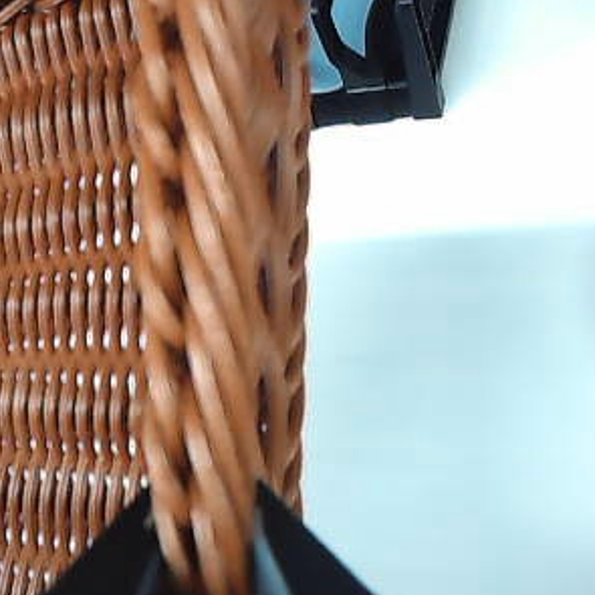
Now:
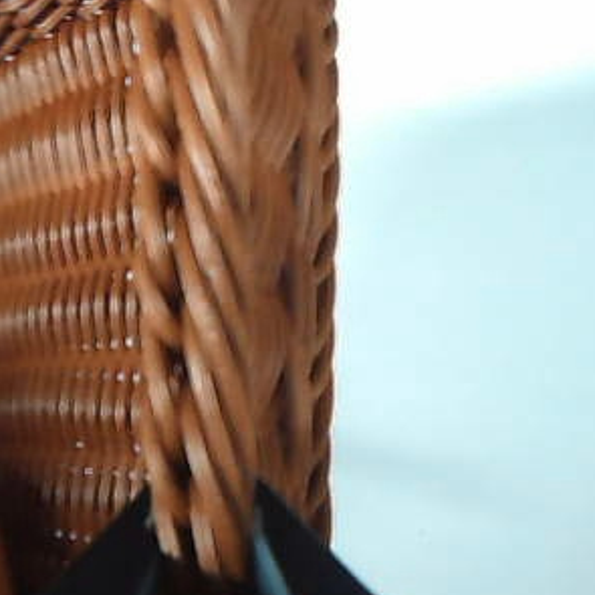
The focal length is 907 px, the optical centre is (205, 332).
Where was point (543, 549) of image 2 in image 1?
out of view
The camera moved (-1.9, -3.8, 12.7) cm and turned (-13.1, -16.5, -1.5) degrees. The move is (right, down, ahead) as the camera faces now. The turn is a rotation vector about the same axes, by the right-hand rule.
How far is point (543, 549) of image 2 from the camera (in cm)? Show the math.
Match in image 1: out of view, so can't triangulate
Depth by eye ≈ 29.7 cm
